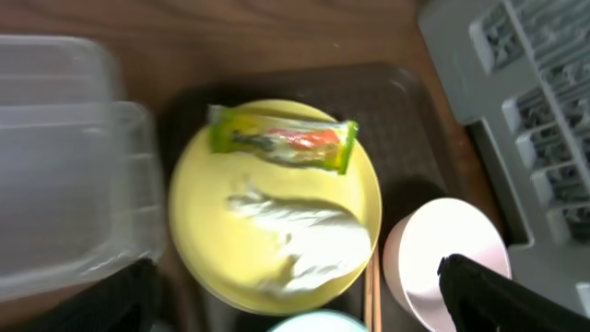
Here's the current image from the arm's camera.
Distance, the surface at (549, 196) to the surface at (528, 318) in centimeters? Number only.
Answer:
30.9
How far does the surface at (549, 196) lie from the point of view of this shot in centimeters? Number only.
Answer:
29.1
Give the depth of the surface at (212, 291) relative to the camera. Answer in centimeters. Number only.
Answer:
23.2
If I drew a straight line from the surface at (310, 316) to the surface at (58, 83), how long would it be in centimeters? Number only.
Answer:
27.7
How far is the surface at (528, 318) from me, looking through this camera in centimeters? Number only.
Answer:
5.8
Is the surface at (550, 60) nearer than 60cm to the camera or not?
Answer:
Yes
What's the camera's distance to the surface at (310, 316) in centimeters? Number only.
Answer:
21.7
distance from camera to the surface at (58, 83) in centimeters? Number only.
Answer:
24.8
